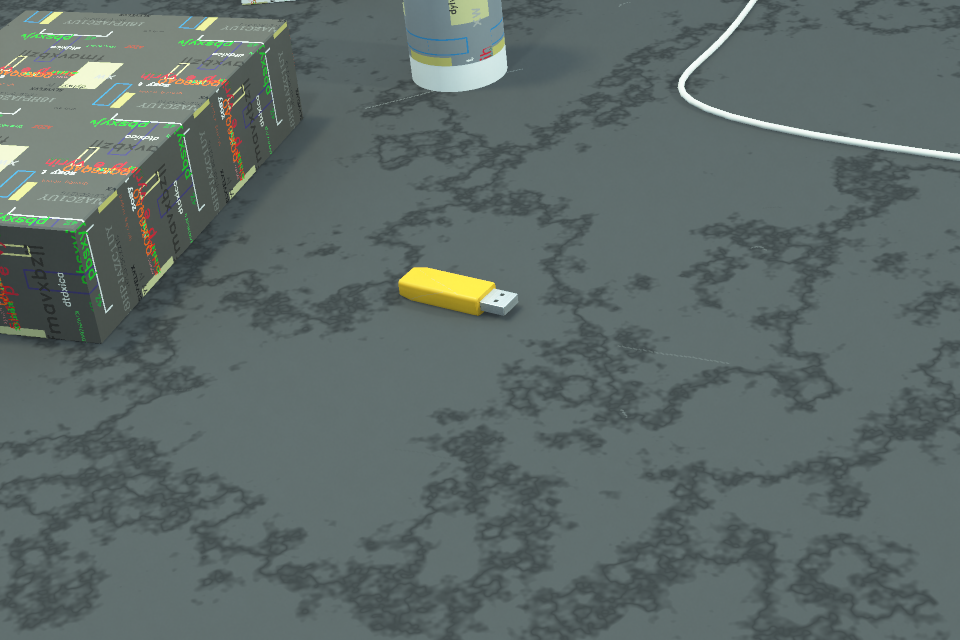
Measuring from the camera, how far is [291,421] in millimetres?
707

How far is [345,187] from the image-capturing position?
87.5 centimetres

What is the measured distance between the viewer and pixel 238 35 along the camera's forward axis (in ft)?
2.970

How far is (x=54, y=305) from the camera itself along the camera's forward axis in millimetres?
767

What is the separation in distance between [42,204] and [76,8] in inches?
15.41

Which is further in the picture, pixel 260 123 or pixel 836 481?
pixel 260 123

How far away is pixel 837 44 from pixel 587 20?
147mm

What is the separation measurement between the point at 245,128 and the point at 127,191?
0.117 metres

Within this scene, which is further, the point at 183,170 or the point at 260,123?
the point at 260,123

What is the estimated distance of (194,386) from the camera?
0.736 m

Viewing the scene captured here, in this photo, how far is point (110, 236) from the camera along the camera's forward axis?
77.0 cm

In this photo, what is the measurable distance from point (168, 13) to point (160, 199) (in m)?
0.323

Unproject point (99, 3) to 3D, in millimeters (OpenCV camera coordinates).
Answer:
(-239, -199, 1125)

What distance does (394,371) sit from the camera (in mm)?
731

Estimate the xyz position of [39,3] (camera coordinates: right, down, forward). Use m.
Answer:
(-0.280, -0.201, 1.135)

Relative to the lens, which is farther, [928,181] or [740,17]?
[740,17]

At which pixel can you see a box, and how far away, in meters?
(124, 153), 0.799 meters

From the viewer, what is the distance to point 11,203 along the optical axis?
76.8cm
